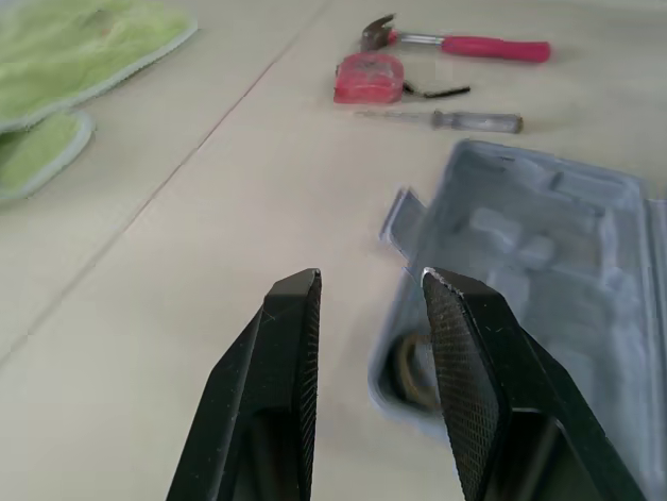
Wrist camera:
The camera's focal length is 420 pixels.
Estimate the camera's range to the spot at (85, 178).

297 mm

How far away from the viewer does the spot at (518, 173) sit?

280 mm

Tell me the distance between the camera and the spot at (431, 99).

354 mm

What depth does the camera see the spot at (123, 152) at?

315 mm

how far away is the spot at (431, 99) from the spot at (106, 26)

356 mm

